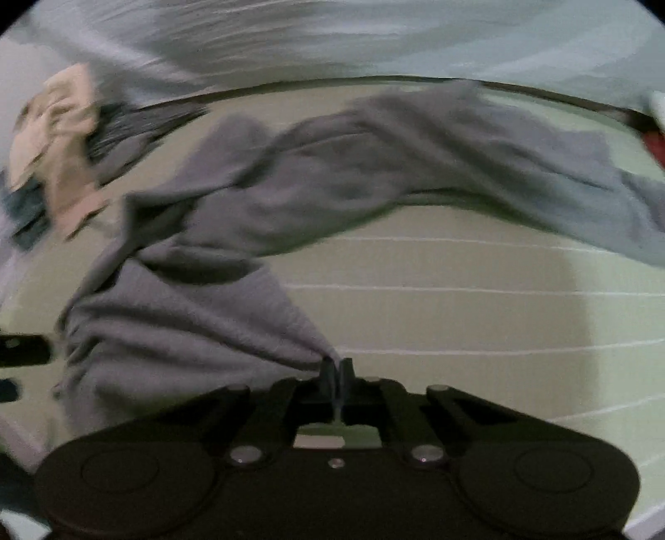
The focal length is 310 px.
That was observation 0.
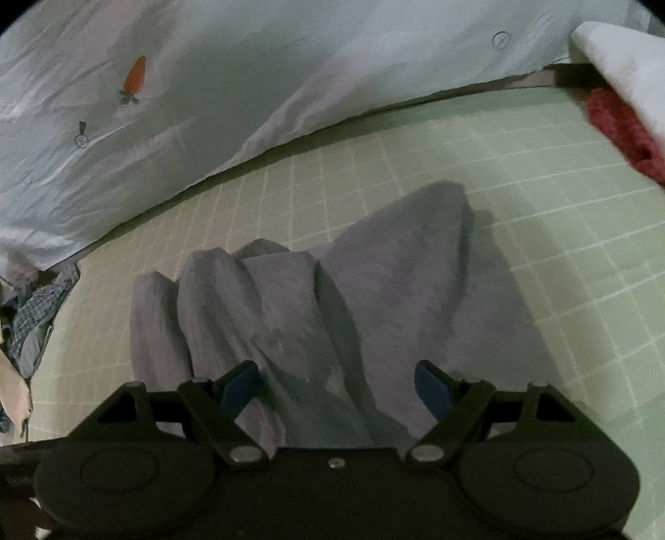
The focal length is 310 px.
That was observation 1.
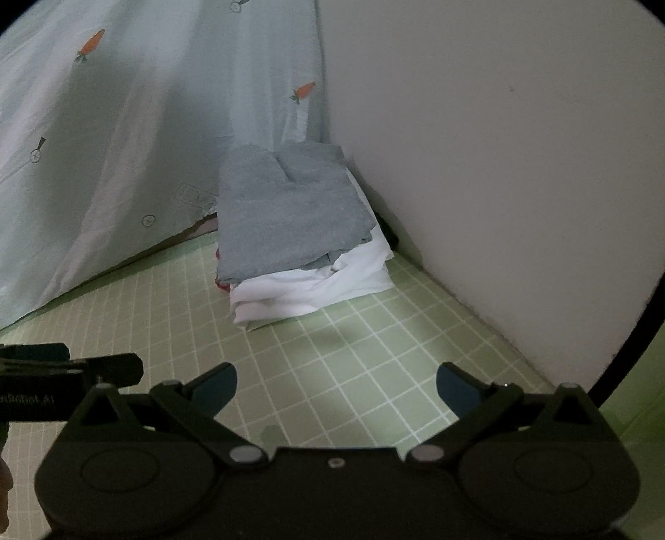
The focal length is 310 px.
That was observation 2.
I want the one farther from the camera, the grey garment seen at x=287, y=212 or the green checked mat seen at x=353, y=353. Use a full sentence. Comparing the green checked mat seen at x=353, y=353 and the grey garment seen at x=287, y=212, the more distant object is the grey garment.
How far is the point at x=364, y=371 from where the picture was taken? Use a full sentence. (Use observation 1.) Measured from the camera, the point at x=364, y=371 is 7.6 inches away.
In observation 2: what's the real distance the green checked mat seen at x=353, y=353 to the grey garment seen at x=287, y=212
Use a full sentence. In the real scene, the green checked mat seen at x=353, y=353 and the grey garment seen at x=287, y=212 are separated by 8.4 inches, point to point.
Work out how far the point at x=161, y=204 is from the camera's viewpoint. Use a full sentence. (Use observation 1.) Looking through the camera, the point at x=161, y=204 is about 18.4 inches away.
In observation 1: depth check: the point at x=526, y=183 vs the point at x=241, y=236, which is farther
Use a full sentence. Looking at the point at x=526, y=183 and the point at x=241, y=236, the one further back is the point at x=241, y=236.
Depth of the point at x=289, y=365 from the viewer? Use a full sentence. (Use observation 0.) Seen from the camera, the point at x=289, y=365 lies at a depth of 6.6 inches.
